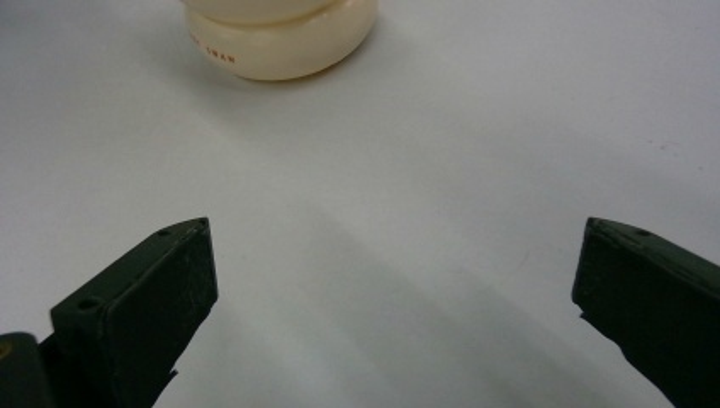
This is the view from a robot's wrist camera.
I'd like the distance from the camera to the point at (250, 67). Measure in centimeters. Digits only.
17.7

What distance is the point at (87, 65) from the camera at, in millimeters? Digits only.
215

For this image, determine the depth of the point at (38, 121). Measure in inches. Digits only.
7.6

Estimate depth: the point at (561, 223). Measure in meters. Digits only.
0.139

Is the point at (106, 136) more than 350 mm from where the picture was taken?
no

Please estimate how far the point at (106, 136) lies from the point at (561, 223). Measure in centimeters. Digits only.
21.2

